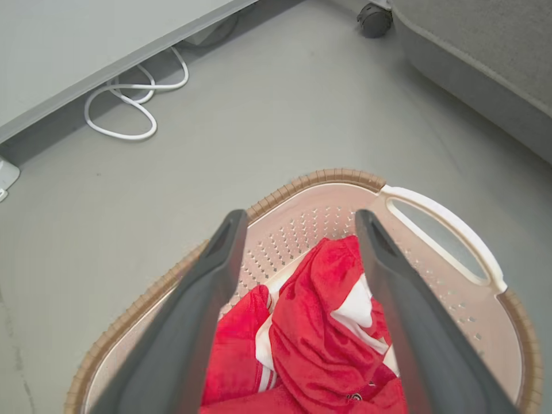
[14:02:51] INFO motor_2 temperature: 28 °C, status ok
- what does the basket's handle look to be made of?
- white plastic
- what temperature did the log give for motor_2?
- 28 °c
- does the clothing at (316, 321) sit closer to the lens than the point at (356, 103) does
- Yes
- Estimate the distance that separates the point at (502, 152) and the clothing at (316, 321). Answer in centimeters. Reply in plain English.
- Close to 40 cm.
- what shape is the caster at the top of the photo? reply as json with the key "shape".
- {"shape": "round"}
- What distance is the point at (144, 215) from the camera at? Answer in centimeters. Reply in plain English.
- Maybe 43 cm.
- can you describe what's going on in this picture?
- a gripper with two dark fingers is held over a pinkish basket with red and white fabric inside. the basket sits on a plain grey floor, with a loop of white cable near a pale piece of furniture at the upper left. part of something grey on a caster wheel shows at the upper right.
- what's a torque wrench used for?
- it tightens bolts or nuts to a specific torque so they aren't too loose or too tight.
